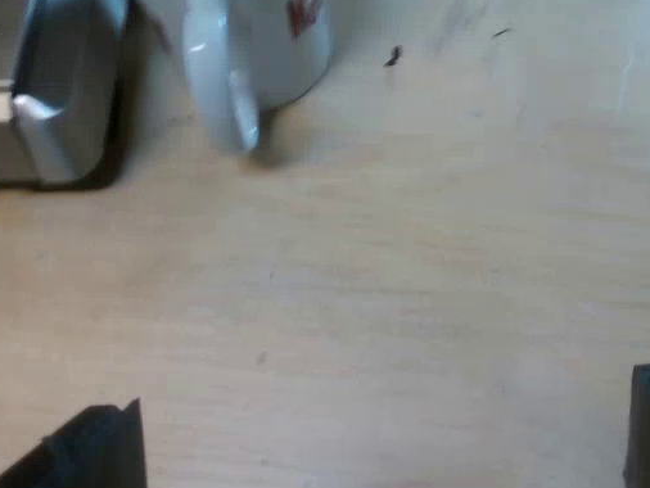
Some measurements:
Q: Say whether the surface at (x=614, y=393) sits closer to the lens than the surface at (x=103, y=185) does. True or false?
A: true
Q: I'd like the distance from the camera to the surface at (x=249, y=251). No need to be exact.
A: 0.35 m
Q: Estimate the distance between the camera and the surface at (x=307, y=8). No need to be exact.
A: 0.35 m
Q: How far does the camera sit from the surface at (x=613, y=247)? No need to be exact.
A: 0.34 m
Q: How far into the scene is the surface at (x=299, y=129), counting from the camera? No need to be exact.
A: 0.38 m
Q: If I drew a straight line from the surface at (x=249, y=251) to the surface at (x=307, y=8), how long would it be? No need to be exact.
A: 0.11 m
